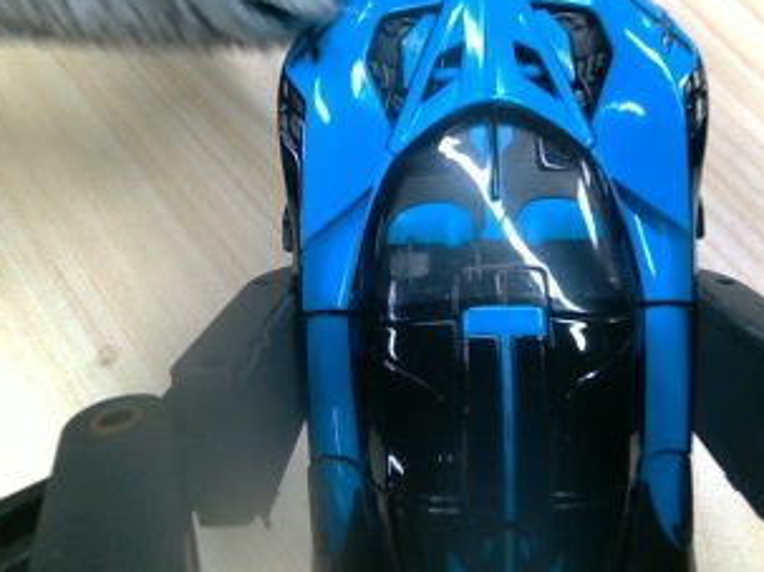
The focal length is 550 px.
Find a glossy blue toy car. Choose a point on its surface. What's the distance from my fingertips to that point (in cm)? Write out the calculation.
Where the fingertips would meet: pixel (481, 300), depth ≈ 11.2 cm
Glossy blue toy car: pixel (492, 99), depth ≈ 7.5 cm
Ahead = object depth - fingertip depth = 7.5 - 11.2 = -3.7 cm
Right of the fingertips ≈ -0.1 cm
Down from the fingertips ≈ -3.0 cm
Straight-line distance = sqrt(ahead^2 + right^2 + down^2) = sqrt((-3.7)^2 + (-0.1)^2 + (-3.0)^2) = 4.8 cm
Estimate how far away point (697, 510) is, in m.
0.139
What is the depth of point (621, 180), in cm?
7.5
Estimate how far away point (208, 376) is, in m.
0.060
